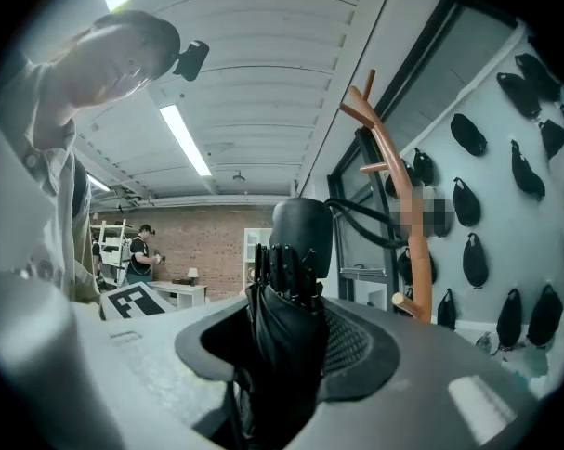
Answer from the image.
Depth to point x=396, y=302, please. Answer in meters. 0.13
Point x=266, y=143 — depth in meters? 1.90
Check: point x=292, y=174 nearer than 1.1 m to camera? No
